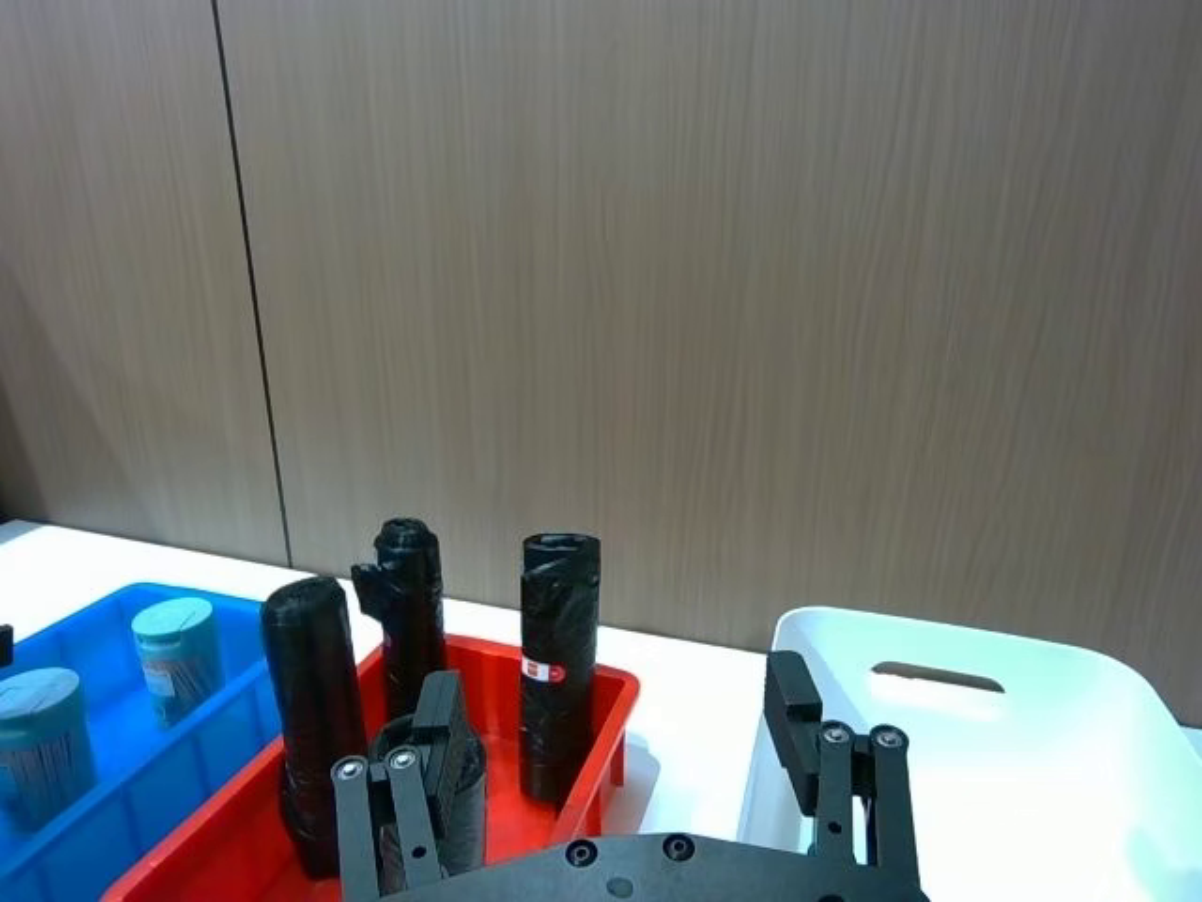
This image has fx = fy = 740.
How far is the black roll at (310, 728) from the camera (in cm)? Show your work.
Physical size ≈ 3.9 cm
Endpoints: (281, 731), (362, 723)
Apparent size = √((362 - 281)² + (731 - 723)²) = 81 px
Distance = focal length × physical size / apparent size = 740 × 3.9 / 81 = 35.6 cm
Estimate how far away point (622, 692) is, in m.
0.45
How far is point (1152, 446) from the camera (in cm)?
48.7
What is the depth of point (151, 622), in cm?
48.5
